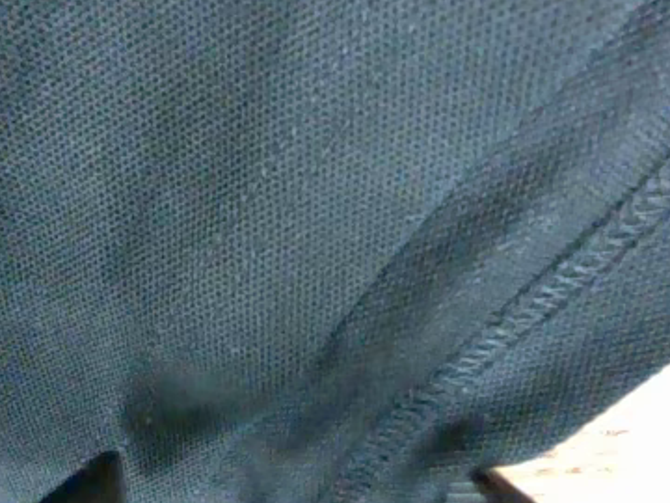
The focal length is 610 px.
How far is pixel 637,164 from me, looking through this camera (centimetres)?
7
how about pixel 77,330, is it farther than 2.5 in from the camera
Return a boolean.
true
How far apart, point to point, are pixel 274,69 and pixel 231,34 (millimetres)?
6
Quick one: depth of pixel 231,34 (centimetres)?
7
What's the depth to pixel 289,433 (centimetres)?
10
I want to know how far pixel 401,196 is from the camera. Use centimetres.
8
